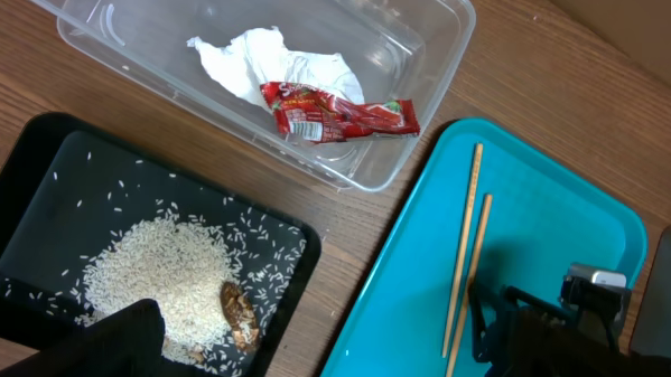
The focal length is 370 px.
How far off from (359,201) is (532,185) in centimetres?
21.0

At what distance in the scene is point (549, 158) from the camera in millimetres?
416

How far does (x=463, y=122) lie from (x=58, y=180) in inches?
15.86

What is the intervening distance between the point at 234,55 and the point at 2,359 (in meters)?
0.339

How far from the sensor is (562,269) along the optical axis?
1.411 feet

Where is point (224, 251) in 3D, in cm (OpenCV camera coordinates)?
(-10.9, 6.2, 35.9)

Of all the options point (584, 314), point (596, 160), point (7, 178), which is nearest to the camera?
point (584, 314)

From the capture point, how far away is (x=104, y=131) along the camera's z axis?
0.340 metres

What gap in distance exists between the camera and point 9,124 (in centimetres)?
32.8

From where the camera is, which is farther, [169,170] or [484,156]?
[484,156]

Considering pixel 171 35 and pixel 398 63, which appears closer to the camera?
pixel 171 35

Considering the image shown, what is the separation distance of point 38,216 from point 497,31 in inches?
20.12

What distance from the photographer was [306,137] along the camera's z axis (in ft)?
1.108

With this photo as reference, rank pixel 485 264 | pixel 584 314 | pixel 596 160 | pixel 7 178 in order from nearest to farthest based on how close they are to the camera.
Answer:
pixel 584 314
pixel 7 178
pixel 485 264
pixel 596 160

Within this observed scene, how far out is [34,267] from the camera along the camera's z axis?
328 mm

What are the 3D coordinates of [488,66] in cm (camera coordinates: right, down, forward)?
(17.7, -14.1, 41.7)

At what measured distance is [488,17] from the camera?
0.418 metres

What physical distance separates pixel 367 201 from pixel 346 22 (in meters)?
0.190

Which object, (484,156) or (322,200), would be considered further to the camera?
(484,156)

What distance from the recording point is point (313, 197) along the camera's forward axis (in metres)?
0.379

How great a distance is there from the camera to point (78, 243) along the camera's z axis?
335 millimetres

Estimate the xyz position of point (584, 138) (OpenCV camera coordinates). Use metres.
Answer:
(0.305, -0.062, 0.440)

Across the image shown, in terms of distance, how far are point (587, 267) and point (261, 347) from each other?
0.998 ft
